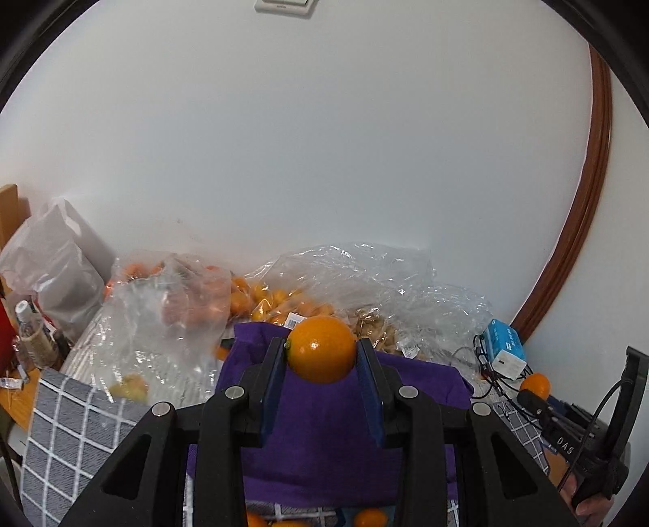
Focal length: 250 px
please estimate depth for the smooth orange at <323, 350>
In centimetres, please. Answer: around 10.4 cm
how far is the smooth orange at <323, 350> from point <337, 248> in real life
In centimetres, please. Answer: around 25.9 cm
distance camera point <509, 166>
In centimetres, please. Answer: around 34.9 cm
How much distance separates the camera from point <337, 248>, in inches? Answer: around 13.8 in
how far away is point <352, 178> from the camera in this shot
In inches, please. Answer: around 14.3 in
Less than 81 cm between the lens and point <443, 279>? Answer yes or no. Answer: yes
